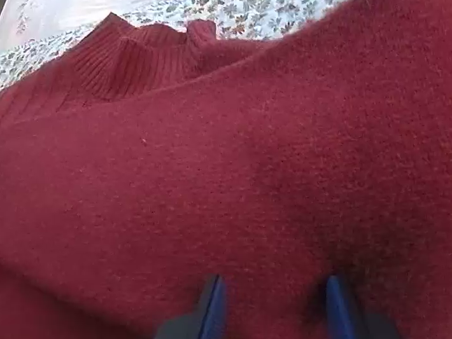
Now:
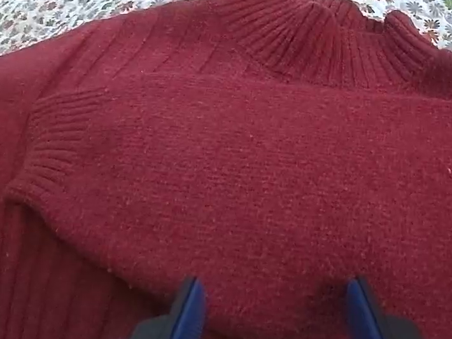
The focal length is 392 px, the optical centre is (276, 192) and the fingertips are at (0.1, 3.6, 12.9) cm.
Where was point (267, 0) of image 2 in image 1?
[103, 44]
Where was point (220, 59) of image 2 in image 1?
[70, 99]
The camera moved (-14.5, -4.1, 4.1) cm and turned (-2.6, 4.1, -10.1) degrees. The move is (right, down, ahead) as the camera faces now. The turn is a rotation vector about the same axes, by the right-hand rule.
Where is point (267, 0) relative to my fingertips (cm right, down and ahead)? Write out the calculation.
Same point in image 1: (103, 44)
Lens distortion: too large to triangulate
Estimated depth ~ 25.4 cm
Right of the camera ~ -0.7 cm
Down from the camera ~ -13.6 cm
From the fingertips = (right, down, depth) - fingertips = (-0.7, -13.6, 25.4) - (0.1, 3.6, 12.9) = (-0.8, -17.2, 12.5) cm
Between the fingers? no
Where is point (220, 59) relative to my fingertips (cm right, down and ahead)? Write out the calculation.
Same point in image 1: (70, 99)
Lens distortion: too large to triangulate
Estimated depth ~ 23.9 cm
Right of the camera ~ -3.6 cm
Down from the camera ~ -8.6 cm
From the fingertips = (right, down, depth) - fingertips = (-3.6, -8.6, 23.9) - (0.1, 3.6, 12.9) = (-3.7, -12.2, 11.0) cm
Between the fingers? no
